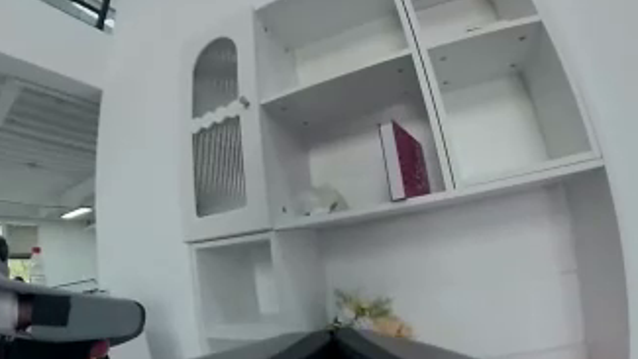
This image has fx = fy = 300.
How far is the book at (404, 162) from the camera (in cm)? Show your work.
True size: about 16.2 cm
Endpoints: (398, 124), (411, 197)
Size in pixels = sqrt((411 - 398)^2 + (197 - 124)^2) = 74 px
Distance = focal length * true size / size in pixels = 300 * 16.2 / 74 = 65.7 cm
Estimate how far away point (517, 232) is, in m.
0.699
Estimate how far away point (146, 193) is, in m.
1.246
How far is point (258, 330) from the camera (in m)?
0.690
